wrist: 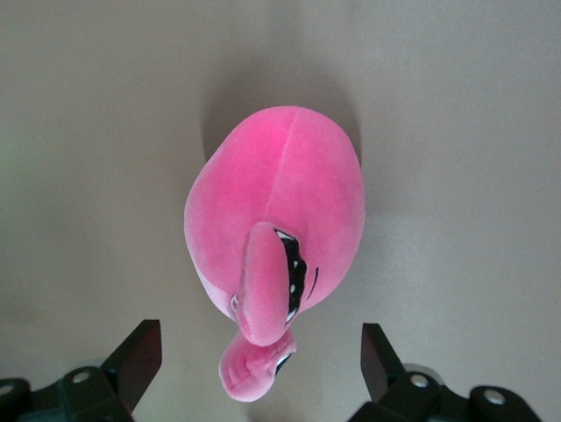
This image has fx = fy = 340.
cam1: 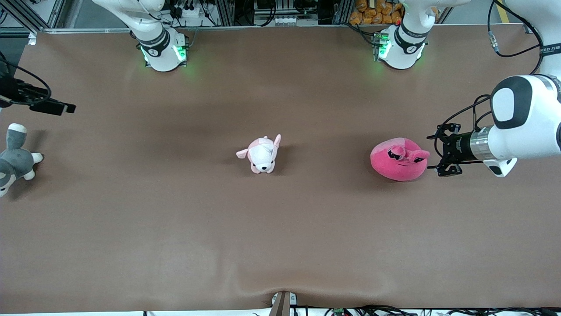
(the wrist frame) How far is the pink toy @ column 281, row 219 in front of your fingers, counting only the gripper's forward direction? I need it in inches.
1.6

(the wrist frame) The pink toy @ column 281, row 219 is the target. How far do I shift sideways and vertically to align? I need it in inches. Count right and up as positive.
[+0.4, +2.2]

